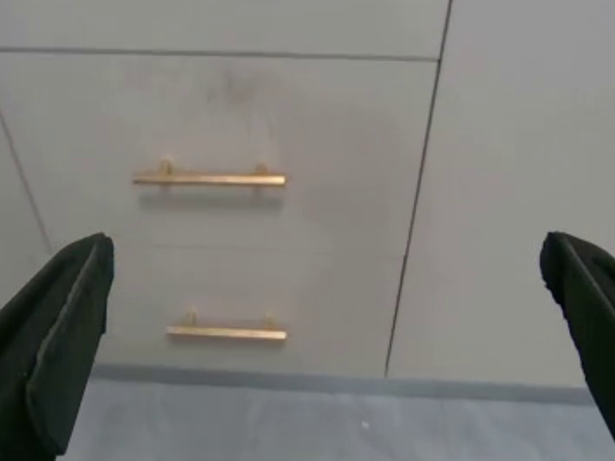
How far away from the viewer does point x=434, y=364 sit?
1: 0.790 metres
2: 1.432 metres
1: 0.790 metres
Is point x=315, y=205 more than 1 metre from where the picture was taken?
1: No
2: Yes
1: No
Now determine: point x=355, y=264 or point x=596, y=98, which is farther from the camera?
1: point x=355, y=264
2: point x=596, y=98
1: point x=355, y=264
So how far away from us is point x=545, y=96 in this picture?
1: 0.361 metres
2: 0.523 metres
2: 0.523 metres
